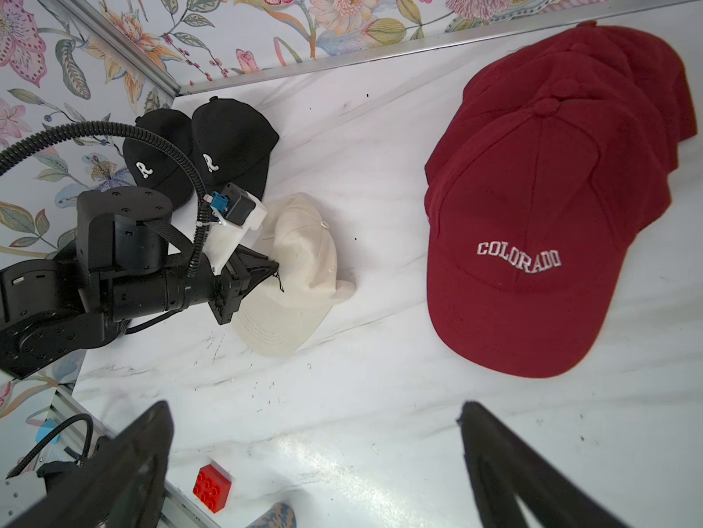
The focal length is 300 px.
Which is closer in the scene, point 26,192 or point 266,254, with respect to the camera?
point 266,254

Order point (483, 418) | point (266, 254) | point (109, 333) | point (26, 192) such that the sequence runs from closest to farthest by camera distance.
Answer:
point (483, 418) → point (109, 333) → point (266, 254) → point (26, 192)

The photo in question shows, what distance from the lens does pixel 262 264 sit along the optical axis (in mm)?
376

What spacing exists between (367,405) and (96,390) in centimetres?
58.1

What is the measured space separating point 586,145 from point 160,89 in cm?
89.1

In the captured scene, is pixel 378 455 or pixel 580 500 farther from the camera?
pixel 378 455

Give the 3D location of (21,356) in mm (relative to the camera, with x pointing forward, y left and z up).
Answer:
(197, 253, -67)

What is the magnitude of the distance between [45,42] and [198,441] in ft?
2.477

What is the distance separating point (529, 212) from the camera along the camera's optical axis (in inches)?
9.88

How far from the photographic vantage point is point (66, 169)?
0.554 meters

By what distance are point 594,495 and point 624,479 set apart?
1.08 inches

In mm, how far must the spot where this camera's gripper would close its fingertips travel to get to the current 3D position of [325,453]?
336

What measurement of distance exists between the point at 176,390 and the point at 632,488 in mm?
574

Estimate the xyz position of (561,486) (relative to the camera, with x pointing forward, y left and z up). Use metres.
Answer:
(0.069, -0.043, -0.043)

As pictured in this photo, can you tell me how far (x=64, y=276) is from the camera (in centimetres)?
23.3

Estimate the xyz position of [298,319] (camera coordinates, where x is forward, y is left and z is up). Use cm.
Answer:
(43.3, 8.0, -7.5)

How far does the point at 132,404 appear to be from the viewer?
0.513 metres

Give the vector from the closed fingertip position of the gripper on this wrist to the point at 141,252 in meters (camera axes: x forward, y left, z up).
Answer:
(0.149, 0.180, 0.057)

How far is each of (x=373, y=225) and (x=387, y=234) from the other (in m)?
0.025

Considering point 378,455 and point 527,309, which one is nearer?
point 527,309

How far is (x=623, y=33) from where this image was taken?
0.303 m

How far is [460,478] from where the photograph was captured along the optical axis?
33.1 centimetres

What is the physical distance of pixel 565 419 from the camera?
31.5 centimetres

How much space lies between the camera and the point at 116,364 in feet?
1.813

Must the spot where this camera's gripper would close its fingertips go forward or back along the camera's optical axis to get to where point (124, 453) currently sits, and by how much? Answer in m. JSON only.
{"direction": "back", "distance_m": 0.028}

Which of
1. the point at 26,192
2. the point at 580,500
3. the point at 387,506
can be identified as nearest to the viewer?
the point at 580,500

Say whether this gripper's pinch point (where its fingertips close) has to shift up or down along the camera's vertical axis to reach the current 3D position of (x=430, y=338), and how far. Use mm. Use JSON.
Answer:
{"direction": "down", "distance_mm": 34}
